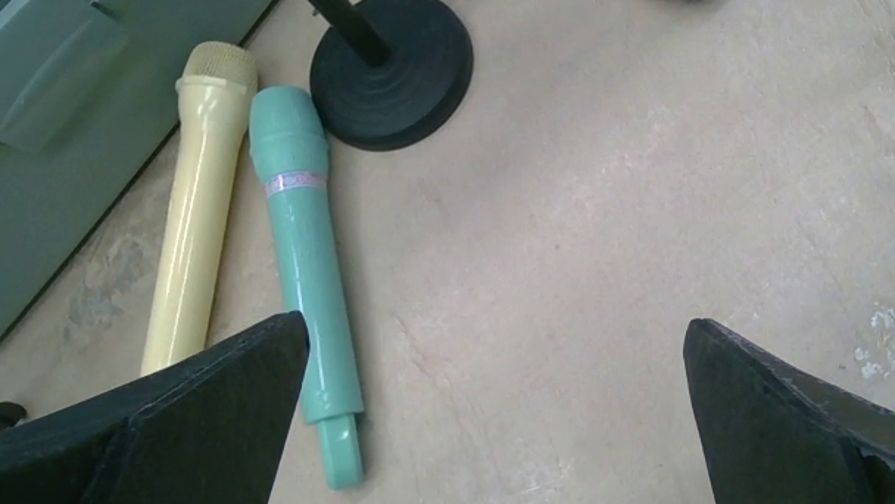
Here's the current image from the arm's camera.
direction to move the tan microphone seen at column 217, row 86 to reach the round-base holder seen at column 386, row 102, left or right: right
Compared with the jaws, the teal microphone seen at column 286, row 130 is further to the left in the image.
